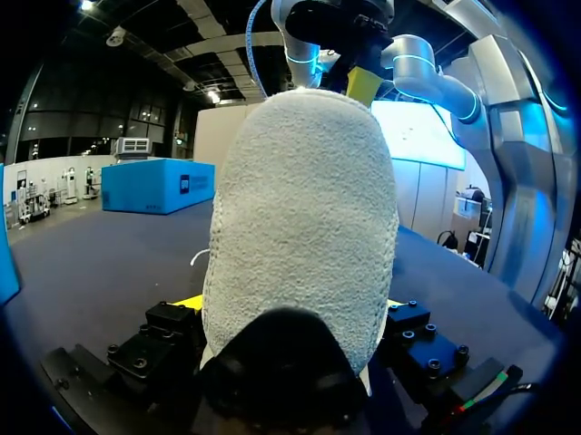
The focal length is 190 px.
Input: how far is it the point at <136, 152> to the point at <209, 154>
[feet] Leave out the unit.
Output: 4.4
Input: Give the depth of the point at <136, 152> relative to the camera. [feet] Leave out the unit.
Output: 7.2
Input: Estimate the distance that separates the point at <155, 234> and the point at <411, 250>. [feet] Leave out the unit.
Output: 1.5
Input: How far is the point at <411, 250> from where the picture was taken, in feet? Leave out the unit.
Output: 1.0
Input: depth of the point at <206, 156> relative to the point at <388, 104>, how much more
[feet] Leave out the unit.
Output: 3.0
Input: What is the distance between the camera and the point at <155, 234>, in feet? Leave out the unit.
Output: 0.9
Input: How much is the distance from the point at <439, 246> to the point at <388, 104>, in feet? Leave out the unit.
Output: 6.3
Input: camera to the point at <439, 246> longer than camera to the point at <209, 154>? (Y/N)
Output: N.
